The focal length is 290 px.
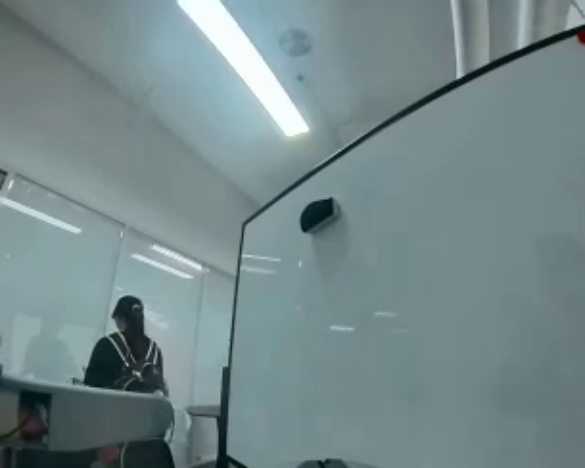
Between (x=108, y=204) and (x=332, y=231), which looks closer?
(x=332, y=231)

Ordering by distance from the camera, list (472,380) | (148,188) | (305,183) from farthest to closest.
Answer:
(148,188) > (305,183) > (472,380)

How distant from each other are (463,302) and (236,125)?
2.871m

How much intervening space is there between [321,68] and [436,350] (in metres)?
2.324

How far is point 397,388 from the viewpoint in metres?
0.424

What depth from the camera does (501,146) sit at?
0.431m

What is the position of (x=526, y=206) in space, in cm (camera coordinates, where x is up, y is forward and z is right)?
(6.2, 36.6, 34.3)

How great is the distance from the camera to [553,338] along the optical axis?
10.67 inches

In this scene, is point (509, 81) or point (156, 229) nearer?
point (509, 81)

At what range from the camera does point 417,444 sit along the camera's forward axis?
35.2cm

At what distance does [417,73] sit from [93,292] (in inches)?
122.13

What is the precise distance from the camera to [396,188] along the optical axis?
1.945 feet

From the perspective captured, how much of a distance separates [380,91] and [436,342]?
231.5 centimetres

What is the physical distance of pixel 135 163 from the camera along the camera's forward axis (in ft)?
9.087

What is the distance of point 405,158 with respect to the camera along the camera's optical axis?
600 mm

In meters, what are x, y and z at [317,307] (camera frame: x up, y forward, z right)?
(-0.172, 0.665, 0.058)

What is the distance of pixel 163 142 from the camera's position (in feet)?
9.949

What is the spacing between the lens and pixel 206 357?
3.087 meters

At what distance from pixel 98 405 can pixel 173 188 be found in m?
3.249

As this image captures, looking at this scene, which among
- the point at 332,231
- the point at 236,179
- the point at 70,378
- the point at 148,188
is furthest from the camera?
the point at 236,179

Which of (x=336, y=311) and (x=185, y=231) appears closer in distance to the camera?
(x=336, y=311)

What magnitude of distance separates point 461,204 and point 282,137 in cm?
269.2

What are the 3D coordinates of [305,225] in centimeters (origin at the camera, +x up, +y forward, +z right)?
(2.3, 76.8, 3.4)
